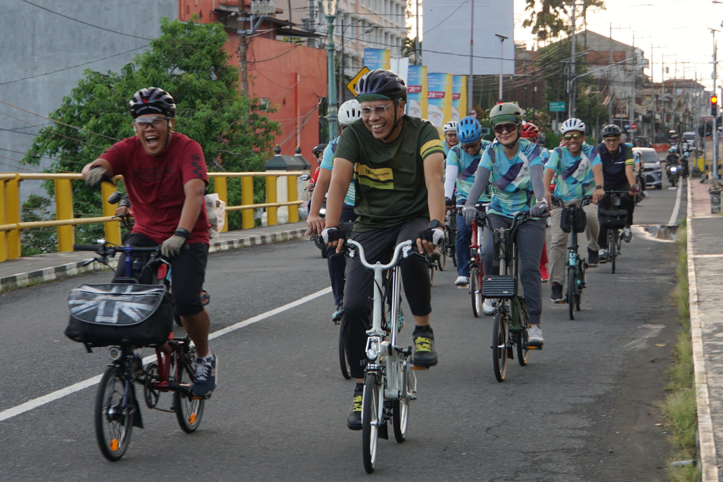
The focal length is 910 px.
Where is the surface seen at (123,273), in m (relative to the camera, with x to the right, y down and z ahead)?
(-1.21, 0.17, 4.61)

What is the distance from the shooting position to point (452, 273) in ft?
41.0

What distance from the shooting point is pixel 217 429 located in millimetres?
5145

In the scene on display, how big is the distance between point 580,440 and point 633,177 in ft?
25.9

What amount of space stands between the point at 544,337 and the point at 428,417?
291 cm

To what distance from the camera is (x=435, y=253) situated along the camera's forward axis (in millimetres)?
4609

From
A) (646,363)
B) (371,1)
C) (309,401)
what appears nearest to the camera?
(309,401)

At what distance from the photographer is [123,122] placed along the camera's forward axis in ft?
92.2

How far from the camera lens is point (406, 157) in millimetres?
4566

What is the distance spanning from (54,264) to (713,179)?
112 feet

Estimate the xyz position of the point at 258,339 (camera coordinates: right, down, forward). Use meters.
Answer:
(-0.90, 0.86, 7.91)

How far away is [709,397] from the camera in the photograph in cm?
488

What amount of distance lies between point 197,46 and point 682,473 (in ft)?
89.4

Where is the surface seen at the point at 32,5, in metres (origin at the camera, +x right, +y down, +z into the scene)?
(-13.01, -9.34, 35.88)

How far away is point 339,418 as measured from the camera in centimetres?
536

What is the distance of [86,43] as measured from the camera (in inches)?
1417

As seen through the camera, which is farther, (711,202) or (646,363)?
(711,202)

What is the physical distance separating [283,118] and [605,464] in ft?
126

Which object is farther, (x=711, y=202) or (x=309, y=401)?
(x=711, y=202)

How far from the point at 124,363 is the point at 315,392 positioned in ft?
6.22

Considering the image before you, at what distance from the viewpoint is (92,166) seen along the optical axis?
4633mm

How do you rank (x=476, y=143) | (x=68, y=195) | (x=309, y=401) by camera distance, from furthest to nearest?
(x=68, y=195) → (x=476, y=143) → (x=309, y=401)

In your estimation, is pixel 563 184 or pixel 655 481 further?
pixel 563 184
